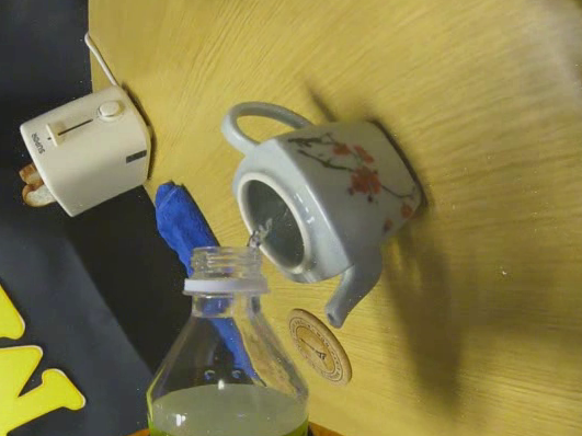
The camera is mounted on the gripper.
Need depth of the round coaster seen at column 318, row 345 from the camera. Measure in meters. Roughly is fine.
about 0.29m
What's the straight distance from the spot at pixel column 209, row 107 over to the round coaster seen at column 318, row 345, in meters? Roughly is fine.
about 0.24m
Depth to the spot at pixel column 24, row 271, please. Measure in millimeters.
about 465mm
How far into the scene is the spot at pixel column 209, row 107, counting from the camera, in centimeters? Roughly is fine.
about 26cm
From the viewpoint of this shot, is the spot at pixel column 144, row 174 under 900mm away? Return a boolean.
true
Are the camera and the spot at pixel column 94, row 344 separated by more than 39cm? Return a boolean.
true
